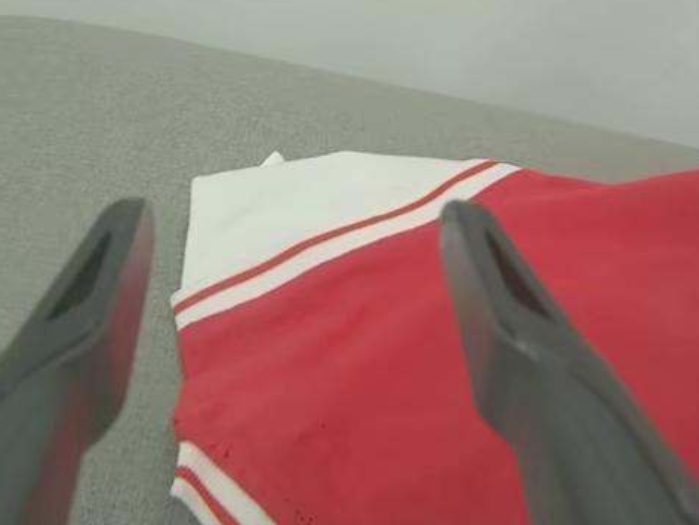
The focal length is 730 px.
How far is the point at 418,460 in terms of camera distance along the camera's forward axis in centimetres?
21.0

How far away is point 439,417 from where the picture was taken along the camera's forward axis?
0.723 feet

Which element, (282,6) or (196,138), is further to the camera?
(282,6)

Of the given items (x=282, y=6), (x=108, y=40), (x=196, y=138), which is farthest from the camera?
(x=282, y=6)

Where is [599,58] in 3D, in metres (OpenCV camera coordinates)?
(0.218, -0.179, 0.635)

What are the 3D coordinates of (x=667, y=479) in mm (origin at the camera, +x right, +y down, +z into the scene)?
(29, 20, 70)

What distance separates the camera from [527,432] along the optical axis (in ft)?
0.277

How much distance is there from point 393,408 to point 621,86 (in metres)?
0.523

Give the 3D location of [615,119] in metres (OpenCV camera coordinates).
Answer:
(0.240, -0.131, 0.663)

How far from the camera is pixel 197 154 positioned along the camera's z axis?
0.336m

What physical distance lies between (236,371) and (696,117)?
1.883 feet

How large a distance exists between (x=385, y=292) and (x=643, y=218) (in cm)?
10.2

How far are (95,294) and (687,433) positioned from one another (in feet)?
0.639

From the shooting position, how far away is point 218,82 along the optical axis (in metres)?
0.410

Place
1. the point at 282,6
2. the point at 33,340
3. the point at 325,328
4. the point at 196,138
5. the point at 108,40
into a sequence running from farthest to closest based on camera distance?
the point at 282,6 → the point at 108,40 → the point at 196,138 → the point at 325,328 → the point at 33,340

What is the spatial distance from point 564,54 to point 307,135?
0.354 m

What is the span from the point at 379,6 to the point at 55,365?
23.36 inches

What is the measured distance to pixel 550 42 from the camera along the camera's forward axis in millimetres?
627

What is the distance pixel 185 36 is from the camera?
638 mm

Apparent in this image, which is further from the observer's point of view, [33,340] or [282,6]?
[282,6]

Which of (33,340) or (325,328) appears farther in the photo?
(325,328)

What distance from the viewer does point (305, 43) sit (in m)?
0.638

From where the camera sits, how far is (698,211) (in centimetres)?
27.5
